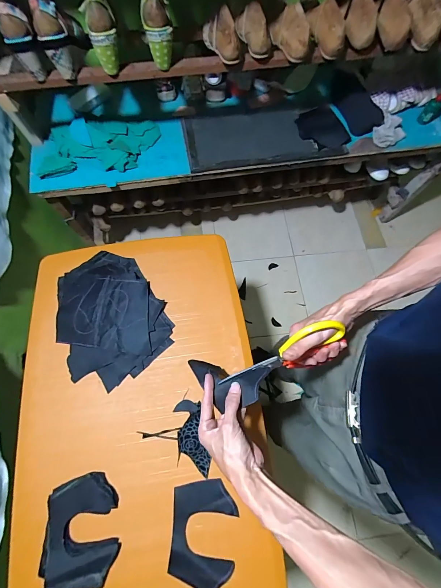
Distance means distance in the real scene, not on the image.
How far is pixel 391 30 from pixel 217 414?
1071 millimetres

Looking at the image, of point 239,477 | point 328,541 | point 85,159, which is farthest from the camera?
point 85,159

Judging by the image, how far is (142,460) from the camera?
567 millimetres

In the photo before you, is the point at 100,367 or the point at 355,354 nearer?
the point at 355,354

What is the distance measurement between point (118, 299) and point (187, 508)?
43.4 centimetres

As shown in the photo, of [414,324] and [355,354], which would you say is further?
[355,354]

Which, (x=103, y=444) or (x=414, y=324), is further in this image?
(x=103, y=444)

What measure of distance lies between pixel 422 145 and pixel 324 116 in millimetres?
384

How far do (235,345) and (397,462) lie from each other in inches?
14.27

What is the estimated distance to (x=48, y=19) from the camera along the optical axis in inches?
22.03

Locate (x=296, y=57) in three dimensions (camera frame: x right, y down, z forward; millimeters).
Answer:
(199, -627, 714)

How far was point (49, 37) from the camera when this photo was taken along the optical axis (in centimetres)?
59.0

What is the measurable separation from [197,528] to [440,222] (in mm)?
1862

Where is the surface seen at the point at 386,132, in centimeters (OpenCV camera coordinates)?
(59.0, -57.8, 98.4)

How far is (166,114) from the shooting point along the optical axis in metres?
1.028

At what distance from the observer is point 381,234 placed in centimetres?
161.9

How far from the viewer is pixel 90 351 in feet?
2.046

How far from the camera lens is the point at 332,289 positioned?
57.84 inches

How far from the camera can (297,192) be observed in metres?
1.371

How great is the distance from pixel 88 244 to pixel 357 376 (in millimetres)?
1135

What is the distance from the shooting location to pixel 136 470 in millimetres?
561

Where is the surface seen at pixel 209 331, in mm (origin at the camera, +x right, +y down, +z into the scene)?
(-26, 84, 650)

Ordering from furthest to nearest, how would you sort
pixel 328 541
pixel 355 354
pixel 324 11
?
pixel 324 11
pixel 355 354
pixel 328 541
